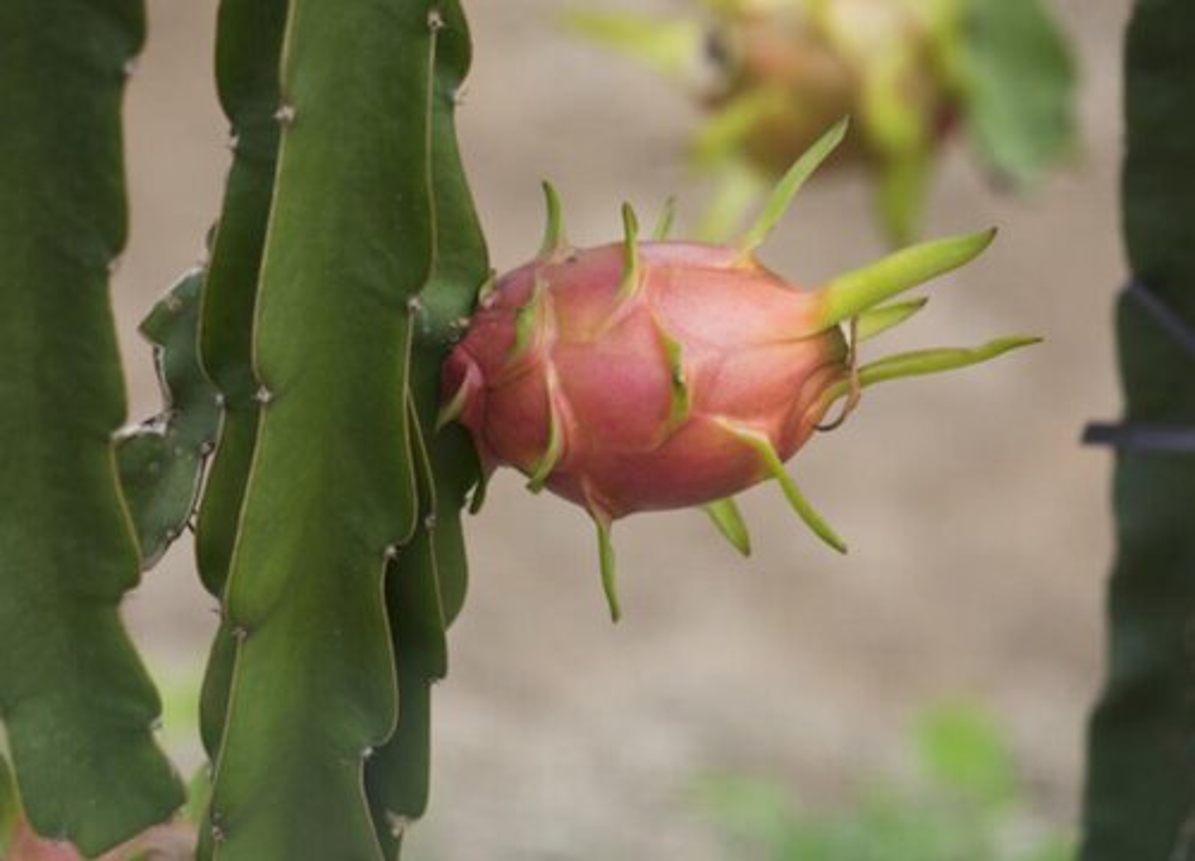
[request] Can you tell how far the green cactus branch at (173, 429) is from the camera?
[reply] 1.096 metres
